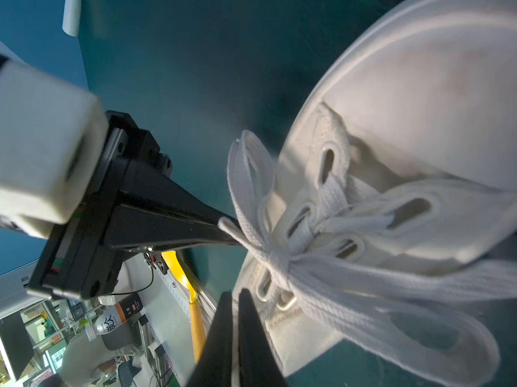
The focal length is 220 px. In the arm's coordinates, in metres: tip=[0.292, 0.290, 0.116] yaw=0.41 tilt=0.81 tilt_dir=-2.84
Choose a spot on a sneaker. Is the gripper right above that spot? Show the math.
Sneaker: at (422, 84)
Going straight down, the gripper lands at: (329, 211)
Error right in the picture ≈ 0.039 m
Error up in the picture ≈ 0.082 m
Picture right, in the arm's axes = (cos(yaw), sin(yaw)) = (cos(0.41), sin(0.41)) = (0.917, 0.399)
Picture up, in the arm's axes = (-sin(yaw), cos(yaw)) = (-0.399, 0.917)
Move = error right × picture right + error up × picture up = 0.039 × (0.917, 0.399) + 0.082 × (-0.399, 0.917) = (0.003, 0.091) m
New position = tip + move = (0.292, 0.290) + (0.003, 0.091) = (0.295, 0.381) m
Length of the move = √(0.003² + 0.091²) = 0.091 m
Lined up (within 0.02 m)? 0.091 ≥ 0.02, so no
